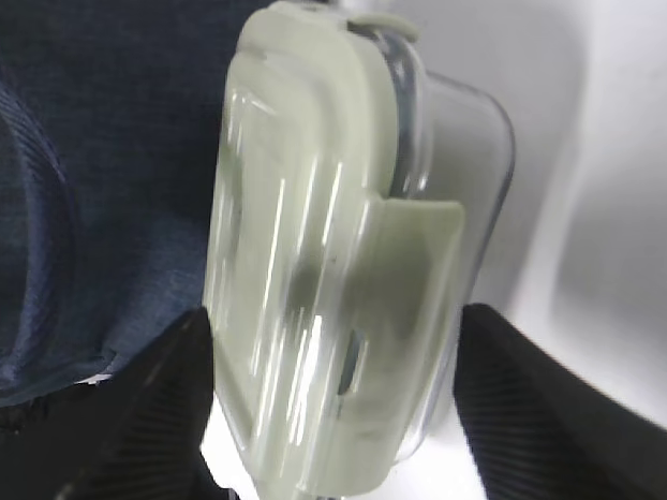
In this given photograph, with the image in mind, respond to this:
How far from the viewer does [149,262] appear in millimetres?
244

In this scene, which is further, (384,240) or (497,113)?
(497,113)

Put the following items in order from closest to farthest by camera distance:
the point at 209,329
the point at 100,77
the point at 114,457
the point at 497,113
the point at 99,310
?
1. the point at 114,457
2. the point at 209,329
3. the point at 497,113
4. the point at 100,77
5. the point at 99,310

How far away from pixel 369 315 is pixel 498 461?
4.6cm

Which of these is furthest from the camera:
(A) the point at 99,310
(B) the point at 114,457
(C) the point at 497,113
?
(A) the point at 99,310

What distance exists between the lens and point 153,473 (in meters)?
0.09

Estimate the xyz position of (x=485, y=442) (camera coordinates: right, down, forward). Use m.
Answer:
(0.029, 0.037, 0.104)

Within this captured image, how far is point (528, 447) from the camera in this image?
8.4 cm

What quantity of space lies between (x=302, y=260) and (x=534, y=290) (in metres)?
0.07

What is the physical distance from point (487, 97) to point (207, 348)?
4.41 inches

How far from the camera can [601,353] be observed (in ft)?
0.45

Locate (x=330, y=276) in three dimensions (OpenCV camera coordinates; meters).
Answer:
(-0.001, 0.007, 0.133)

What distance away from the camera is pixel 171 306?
0.27 meters

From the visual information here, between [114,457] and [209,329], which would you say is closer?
[114,457]

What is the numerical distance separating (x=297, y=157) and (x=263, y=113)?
0.03m

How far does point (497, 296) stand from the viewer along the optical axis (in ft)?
0.56

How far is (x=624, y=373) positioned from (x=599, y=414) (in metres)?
0.07

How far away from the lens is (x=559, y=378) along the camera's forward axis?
87mm

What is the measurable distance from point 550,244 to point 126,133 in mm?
163

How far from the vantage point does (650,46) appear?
12.3 cm

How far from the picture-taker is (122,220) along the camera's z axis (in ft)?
0.73

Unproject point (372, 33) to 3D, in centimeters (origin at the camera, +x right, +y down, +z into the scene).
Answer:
(0.9, -5.1, 12.3)

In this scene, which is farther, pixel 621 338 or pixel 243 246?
pixel 243 246
